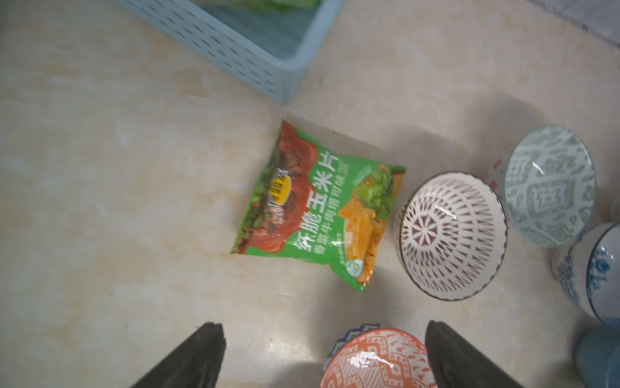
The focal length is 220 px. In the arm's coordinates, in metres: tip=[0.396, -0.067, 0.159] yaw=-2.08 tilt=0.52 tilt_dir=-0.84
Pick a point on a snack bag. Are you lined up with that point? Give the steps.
Snack bag: at (317, 214)
Spot straight below the gripper: (291, 255)
Gap right in the picture ≈ 0.020 m
Gap up in the picture ≈ 0.043 m
Picture right, in the arm's axes = (cos(yaw), sin(yaw)) = (cos(-2.08), sin(-2.08)) = (-0.487, -0.873)
Picture up, in the arm's axes = (-sin(yaw), cos(yaw)) = (0.873, -0.487)
Move = gap right · picture right + gap up · picture up = 0.020 · (-0.487, -0.873) + 0.043 · (0.873, -0.487) = (0.028, -0.038) m
Goal = tip + move = (0.396, -0.067) + (0.028, -0.038) = (0.424, -0.105) m
Length of the move = √(0.028² + (-0.038)²) = 0.047 m
Lined up (within 0.02 m)? 0.047 ≥ 0.02, so no
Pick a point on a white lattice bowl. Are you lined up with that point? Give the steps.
White lattice bowl: at (450, 229)
Spot straight below the gripper: (291, 255)
Gap right in the picture ≈ 0.177 m
Gap up in the picture ≈ 0.026 m
Picture right, in the arm's axes = (cos(yaw), sin(yaw)) = (cos(-2.08), sin(-2.08)) = (-0.487, -0.873)
Picture up, in the arm's axes = (-sin(yaw), cos(yaw)) = (0.873, -0.487)
Move = gap right · picture right + gap up · picture up = 0.177 · (-0.487, -0.873) + 0.026 · (0.873, -0.487) = (-0.064, -0.167) m
Goal = tip + move = (0.396, -0.067) + (-0.064, -0.167) = (0.332, -0.234) m
Length of the move = √((-0.064)² + (-0.167)²) = 0.179 m
Lined up (within 0.02 m)? 0.179 ≥ 0.02, so no
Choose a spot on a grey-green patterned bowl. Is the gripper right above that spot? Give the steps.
Grey-green patterned bowl: at (550, 178)
Spot straight below the gripper: (291, 255)
Gap right in the picture ≈ 0.301 m
Gap up in the picture ≈ 0.082 m
Picture right, in the arm's axes = (cos(yaw), sin(yaw)) = (cos(-2.08), sin(-2.08)) = (-0.487, -0.873)
Picture up, in the arm's axes = (-sin(yaw), cos(yaw)) = (0.873, -0.487)
Move = gap right · picture right + gap up · picture up = 0.301 · (-0.487, -0.873) + 0.082 · (0.873, -0.487) = (-0.075, -0.303) m
Goal = tip + move = (0.396, -0.067) + (-0.075, -0.303) = (0.321, -0.370) m
Length of the move = √((-0.075)² + (-0.303)²) = 0.312 m
Lined up (within 0.02 m)? 0.312 ≥ 0.02, so no
